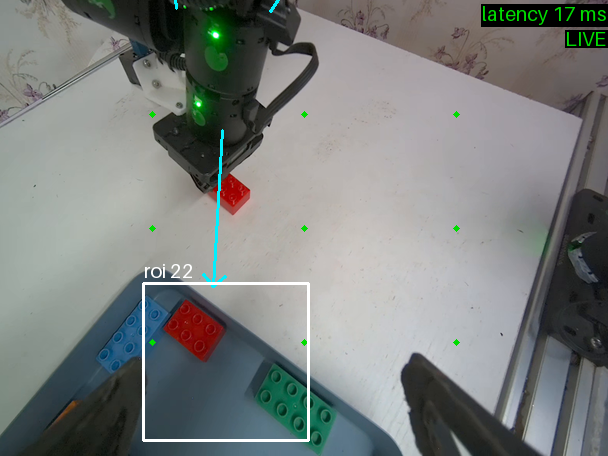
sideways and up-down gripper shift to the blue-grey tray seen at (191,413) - Left: 7.8 cm and down: 16.5 cm
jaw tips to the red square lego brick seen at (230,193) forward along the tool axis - 23.4 cm
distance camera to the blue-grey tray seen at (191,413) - 23.7 cm
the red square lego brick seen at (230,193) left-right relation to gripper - Left
